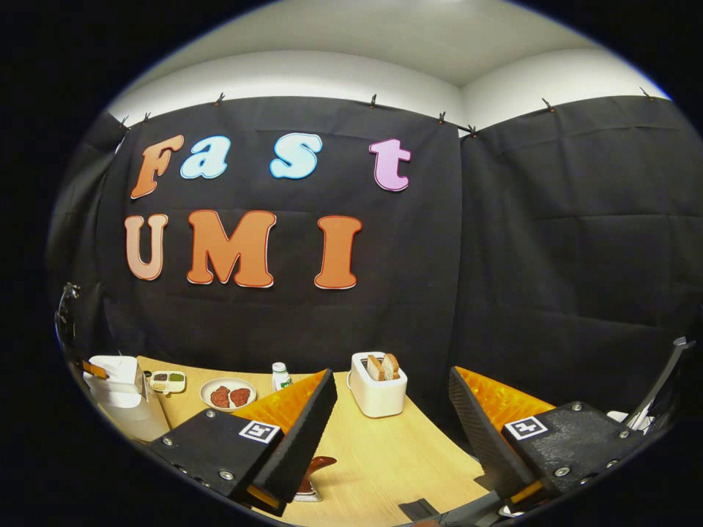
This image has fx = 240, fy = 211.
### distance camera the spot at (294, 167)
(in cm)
It's 86.4 cm away.

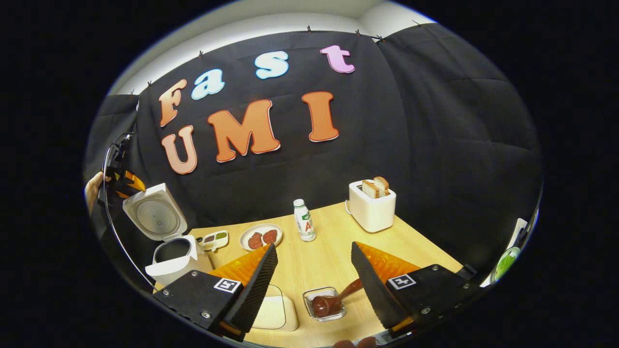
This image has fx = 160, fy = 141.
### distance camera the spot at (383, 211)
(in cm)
It's 50.0 cm away.

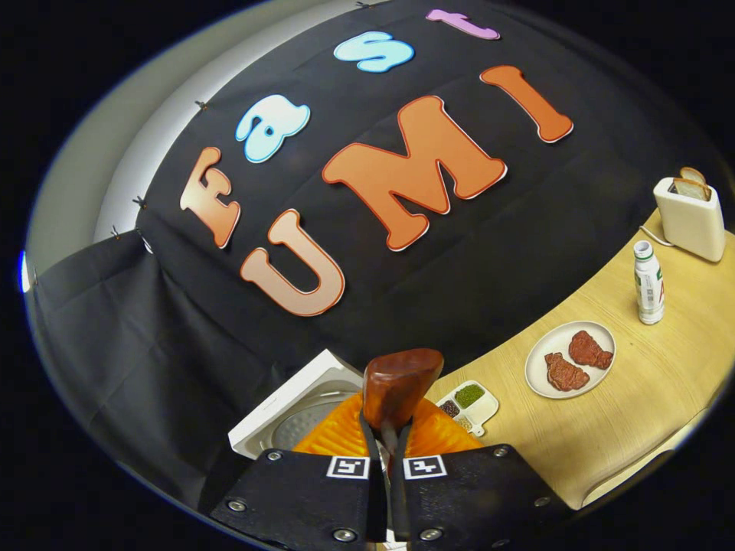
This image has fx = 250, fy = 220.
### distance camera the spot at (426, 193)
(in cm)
It's 55.7 cm away.

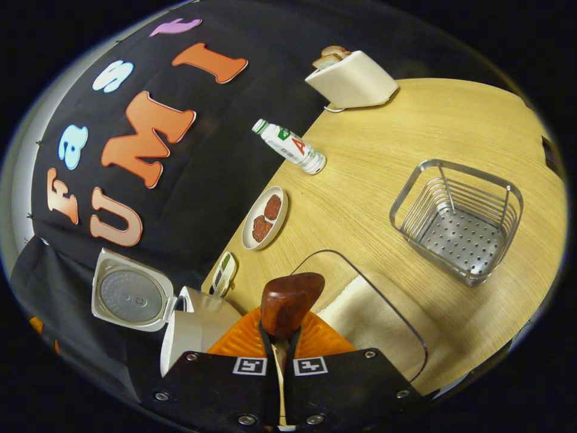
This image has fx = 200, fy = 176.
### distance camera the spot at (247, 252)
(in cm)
It's 58.3 cm away.

